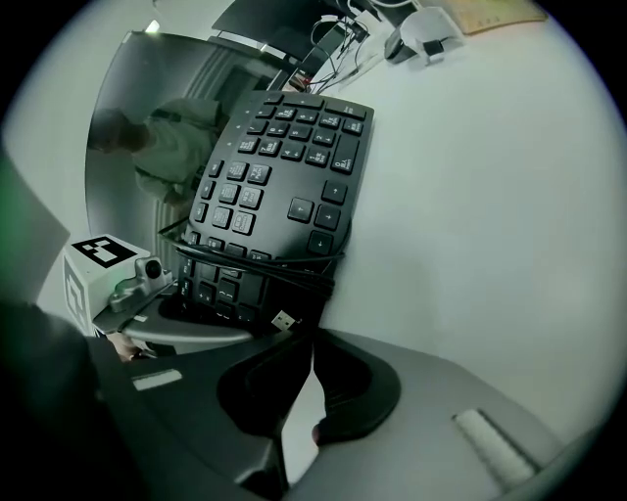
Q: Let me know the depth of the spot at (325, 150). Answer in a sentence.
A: It's roughly 108 mm from the lens.
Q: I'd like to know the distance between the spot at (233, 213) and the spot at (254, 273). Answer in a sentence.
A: I get 53 mm.
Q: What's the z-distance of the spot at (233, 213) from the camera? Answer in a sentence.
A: Its depth is about 113 mm.
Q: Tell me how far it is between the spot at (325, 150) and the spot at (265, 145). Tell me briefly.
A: Best guess: 55 mm.
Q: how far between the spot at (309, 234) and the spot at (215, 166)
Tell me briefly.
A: About 113 mm apart.
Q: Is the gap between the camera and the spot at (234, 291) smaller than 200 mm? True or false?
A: true
